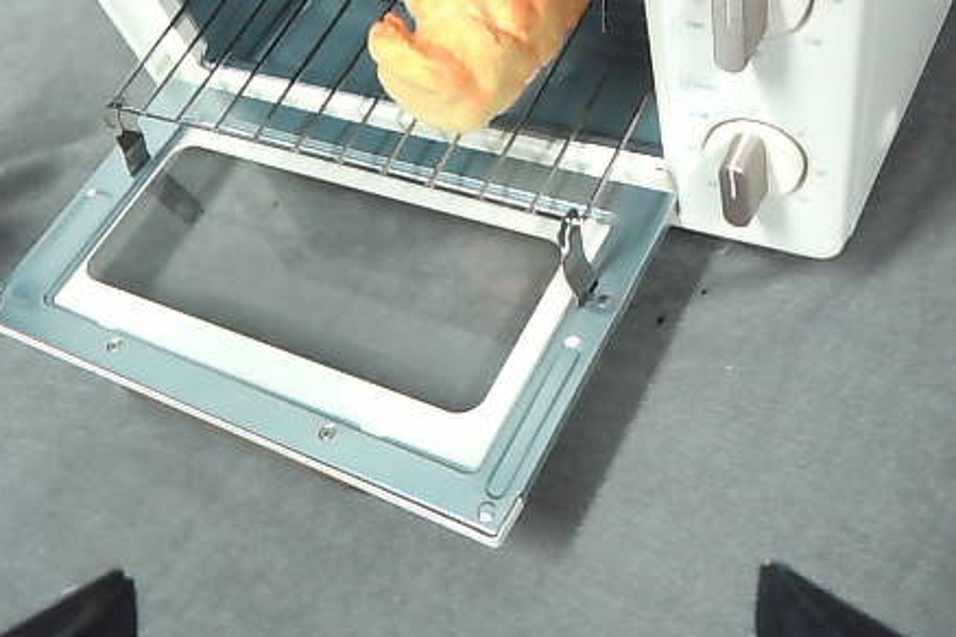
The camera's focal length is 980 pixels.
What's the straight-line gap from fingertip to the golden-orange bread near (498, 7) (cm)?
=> 29.5 cm
